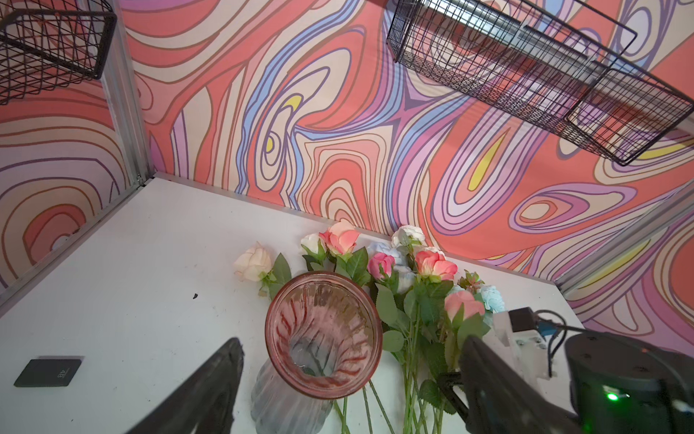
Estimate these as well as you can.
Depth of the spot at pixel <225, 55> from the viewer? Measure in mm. 441 millimeters
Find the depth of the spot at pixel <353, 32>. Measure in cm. 41.6 centimeters
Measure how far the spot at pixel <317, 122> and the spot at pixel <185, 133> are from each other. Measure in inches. 11.4 inches
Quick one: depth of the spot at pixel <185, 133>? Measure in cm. 52.8 centimeters
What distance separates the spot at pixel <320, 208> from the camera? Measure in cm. 63.4 centimeters
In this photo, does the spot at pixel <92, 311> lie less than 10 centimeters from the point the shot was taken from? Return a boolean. false
